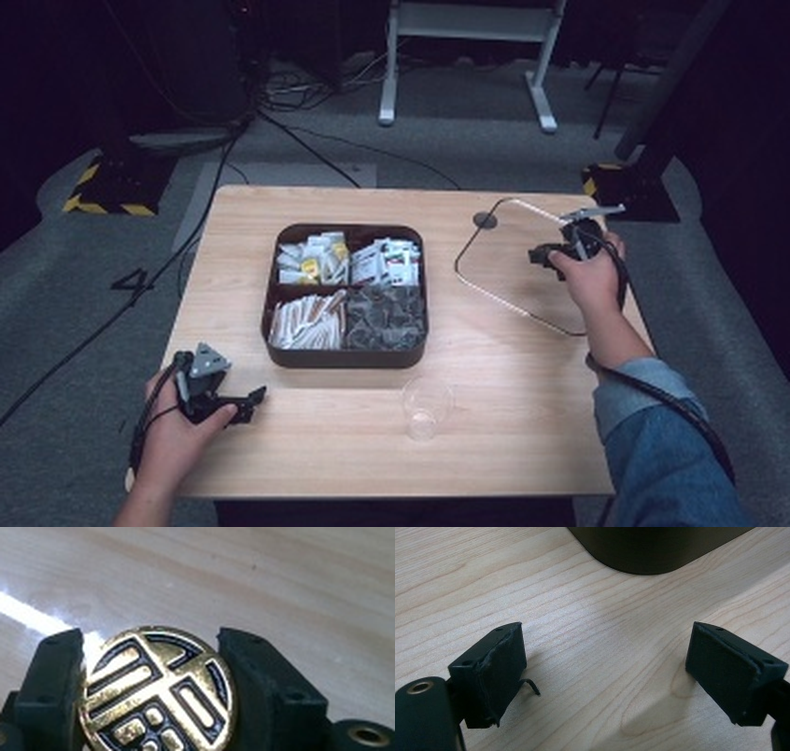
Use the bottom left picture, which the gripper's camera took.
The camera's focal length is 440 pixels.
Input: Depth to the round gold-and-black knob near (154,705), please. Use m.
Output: 0.087 meters.
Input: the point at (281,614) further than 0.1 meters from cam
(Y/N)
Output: Y.
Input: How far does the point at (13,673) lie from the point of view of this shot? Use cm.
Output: 16.5 centimeters.
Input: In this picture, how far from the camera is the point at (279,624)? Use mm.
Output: 188 millimeters.
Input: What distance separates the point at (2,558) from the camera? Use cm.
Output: 18.8 centimeters.
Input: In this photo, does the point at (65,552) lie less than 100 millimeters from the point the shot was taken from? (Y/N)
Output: N.
